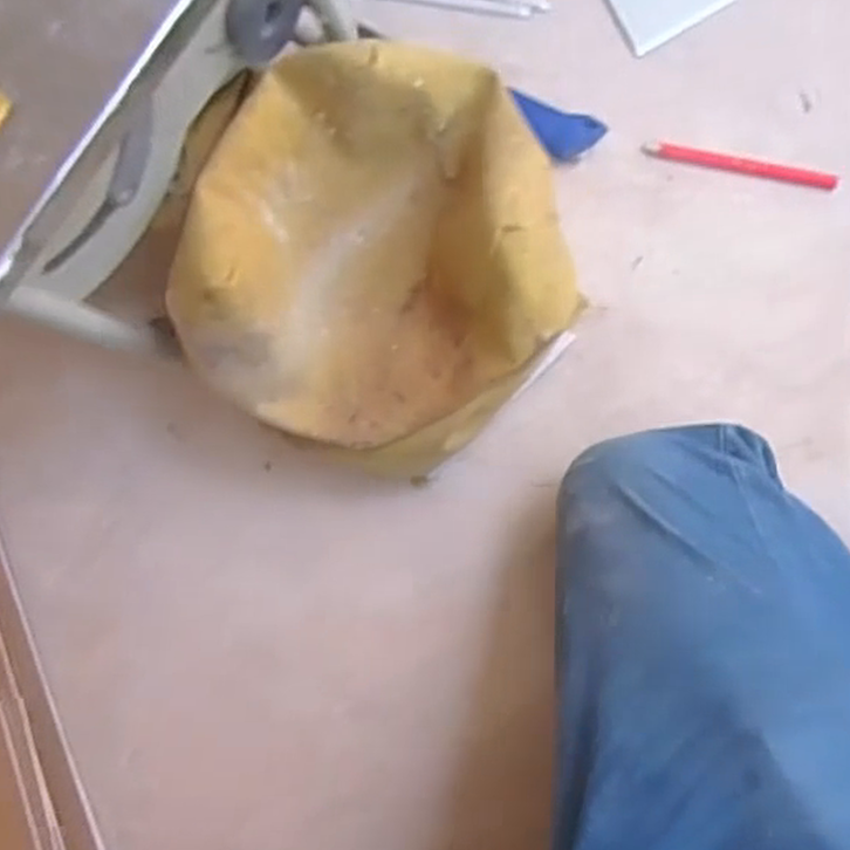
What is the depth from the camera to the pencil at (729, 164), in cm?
69.4
